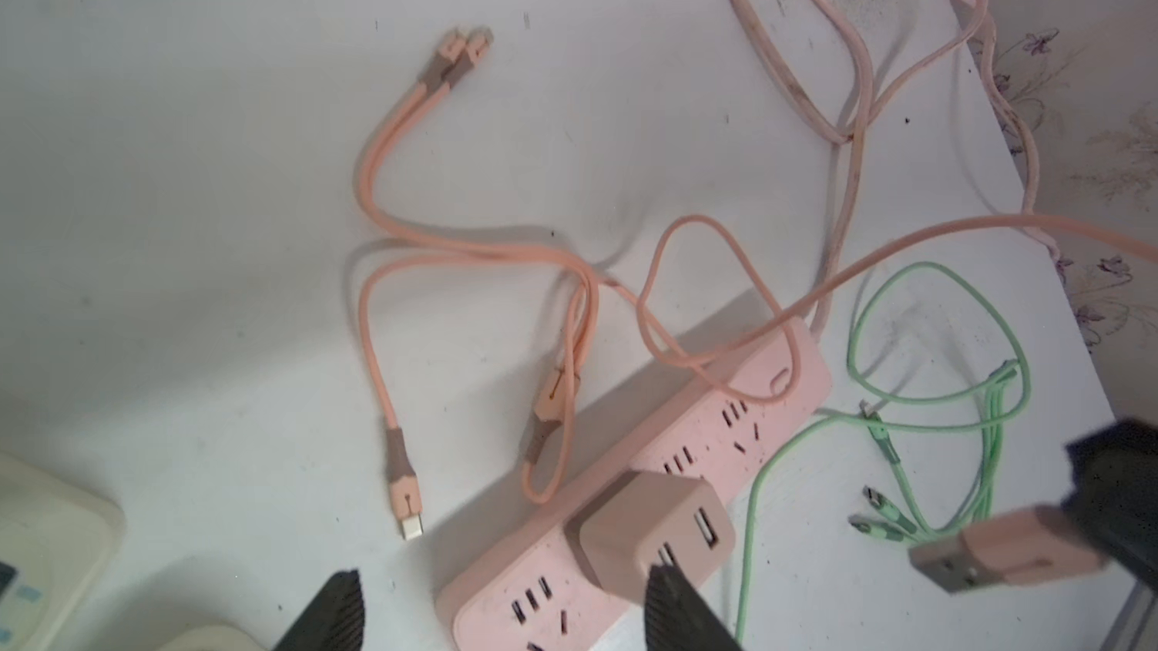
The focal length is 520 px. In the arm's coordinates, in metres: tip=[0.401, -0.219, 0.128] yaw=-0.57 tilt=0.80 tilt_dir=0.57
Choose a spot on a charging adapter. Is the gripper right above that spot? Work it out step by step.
Charging adapter: pixel (655, 537)
Where the gripper would land: (387, 512)
Offset right in the picture ≈ 0.075 m
Offset up in the picture ≈ -0.003 m
Picture right, in the arm's axes = (cos(yaw), sin(yaw)) = (cos(-0.57), sin(-0.57)) = (0.842, -0.540)
Picture up, in the arm's axes = (-sin(yaw), cos(yaw)) = (0.540, 0.842)
Move = offset right × picture right + offset up × picture up = 0.075 × (0.842, -0.540) + (-0.003) × (0.540, 0.842) = (0.062, -0.043) m
New position = tip + move = (0.401, -0.219) + (0.062, -0.043) = (0.463, -0.262) m
Distance to move = √(0.062² + (-0.043)²) = 0.075 m
Lined up (within 0.02 m)? 0.075 ≥ 0.02, so no
